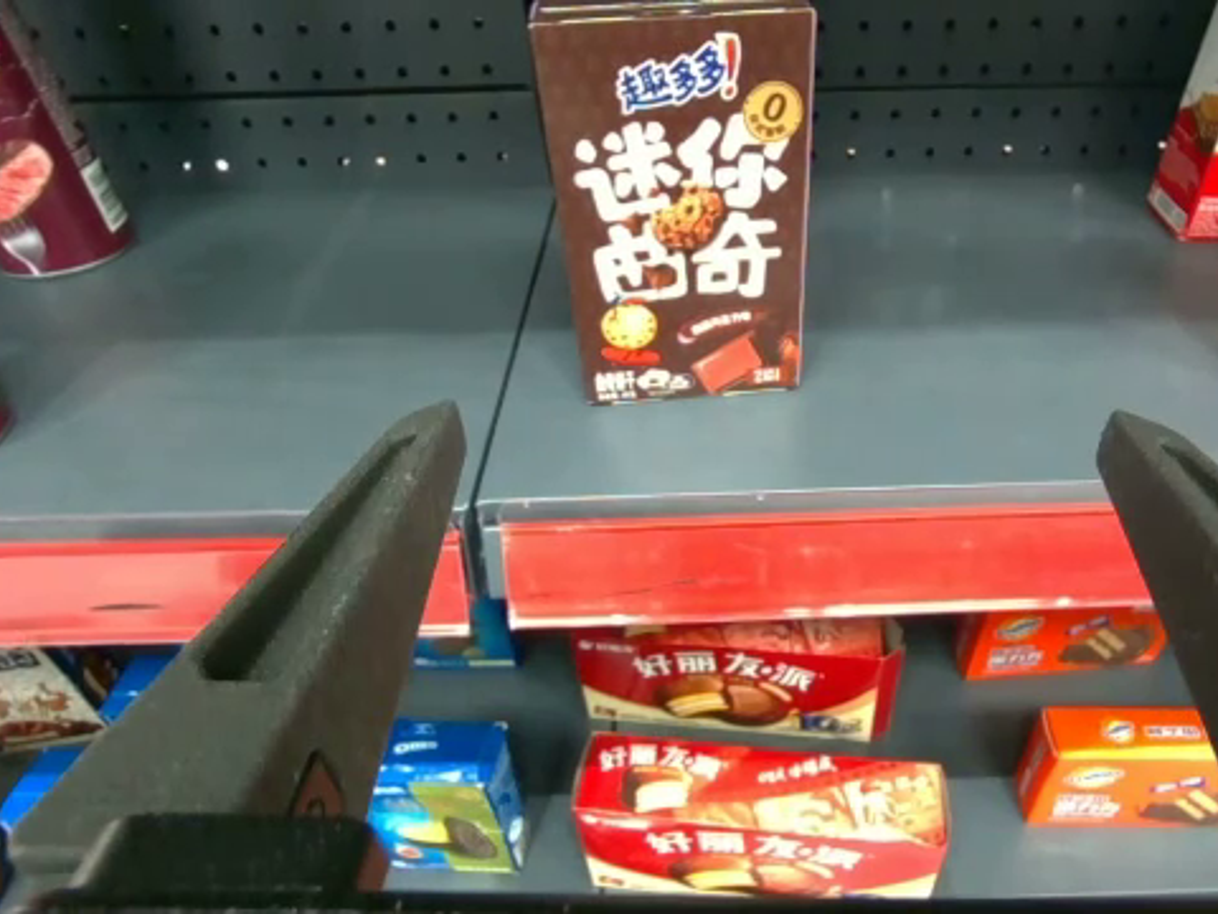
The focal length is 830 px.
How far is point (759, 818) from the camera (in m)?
0.510
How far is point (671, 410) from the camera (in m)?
0.337
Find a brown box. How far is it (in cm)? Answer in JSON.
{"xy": [673, 79], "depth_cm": 26.0}
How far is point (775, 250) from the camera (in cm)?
30.2
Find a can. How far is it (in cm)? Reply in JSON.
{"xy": [8, 156], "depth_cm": 39.8}
